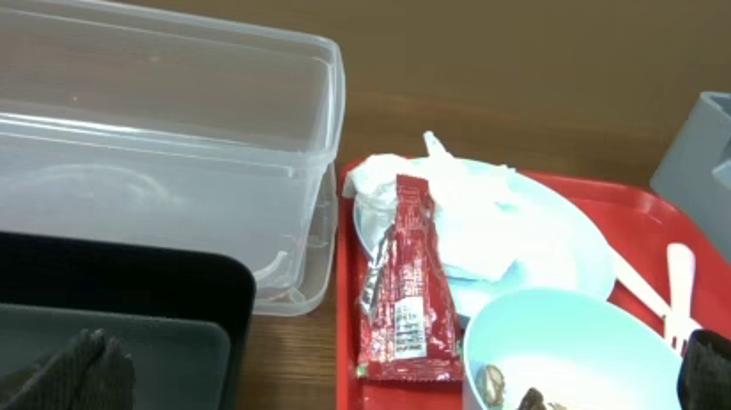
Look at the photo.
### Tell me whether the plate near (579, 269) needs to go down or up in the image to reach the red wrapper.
down

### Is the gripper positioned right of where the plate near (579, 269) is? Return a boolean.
false

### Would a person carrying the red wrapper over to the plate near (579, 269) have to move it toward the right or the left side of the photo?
right

